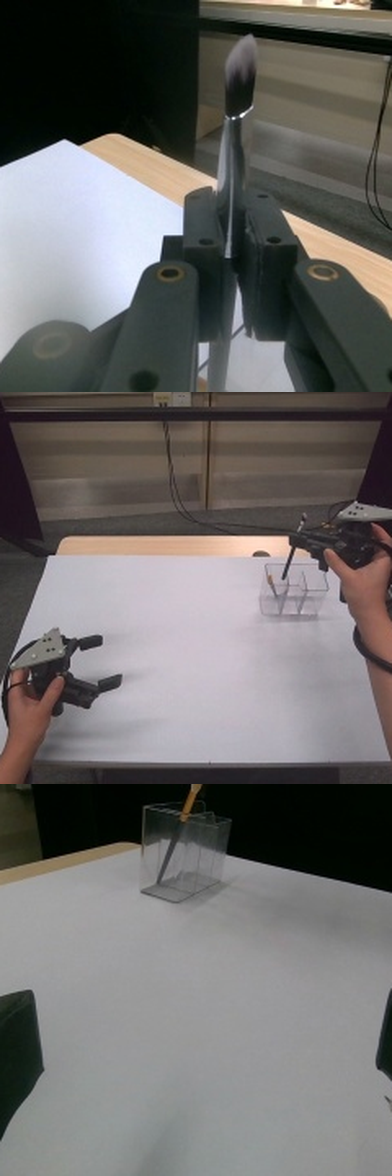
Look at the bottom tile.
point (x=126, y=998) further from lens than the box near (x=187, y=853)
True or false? false
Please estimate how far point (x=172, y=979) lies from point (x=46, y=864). 39cm
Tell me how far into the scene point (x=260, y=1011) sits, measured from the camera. 27cm
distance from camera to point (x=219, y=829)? 45cm
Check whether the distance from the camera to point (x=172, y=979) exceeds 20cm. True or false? true
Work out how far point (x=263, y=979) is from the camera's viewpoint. 31cm
